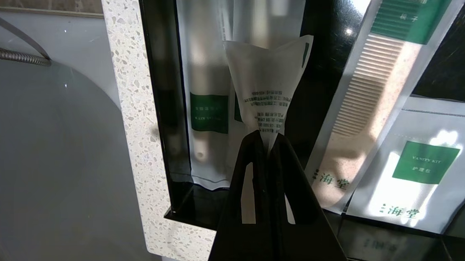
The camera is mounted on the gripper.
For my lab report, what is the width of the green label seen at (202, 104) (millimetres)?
27 millimetres
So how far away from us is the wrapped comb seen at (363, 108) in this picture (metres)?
0.162 metres
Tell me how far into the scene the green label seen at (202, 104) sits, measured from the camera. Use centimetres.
18.3 centimetres
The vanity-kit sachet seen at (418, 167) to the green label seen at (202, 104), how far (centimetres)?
14.5 centimetres
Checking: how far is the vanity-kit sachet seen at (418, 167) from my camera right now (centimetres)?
17.0 centimetres
